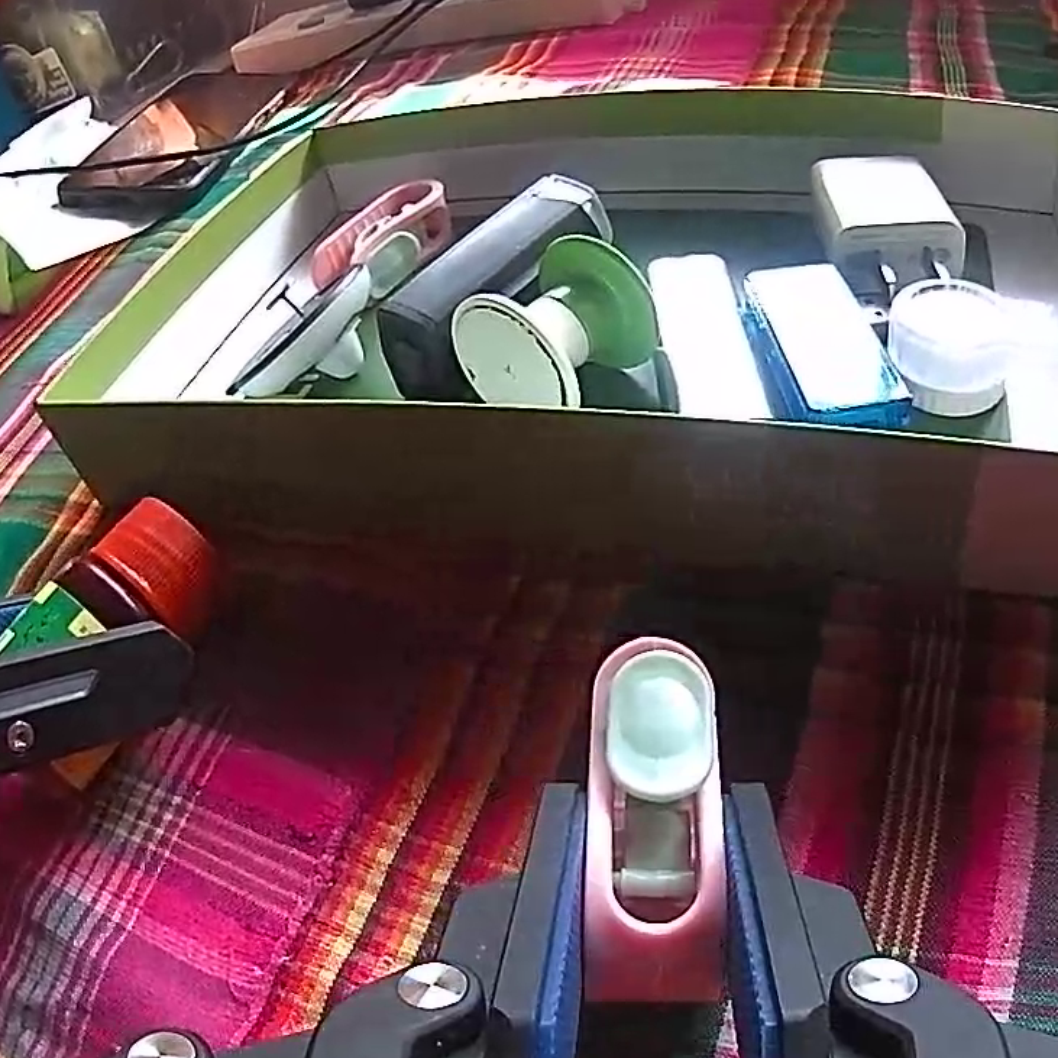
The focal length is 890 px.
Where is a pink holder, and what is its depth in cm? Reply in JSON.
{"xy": [636, 960], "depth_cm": 10.4}
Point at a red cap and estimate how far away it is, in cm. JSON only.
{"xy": [154, 549], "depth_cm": 14.8}
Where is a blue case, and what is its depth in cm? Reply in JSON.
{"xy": [830, 372], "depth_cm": 16.8}
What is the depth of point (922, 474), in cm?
13.3
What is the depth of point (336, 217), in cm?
28.0
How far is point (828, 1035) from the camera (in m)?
0.073
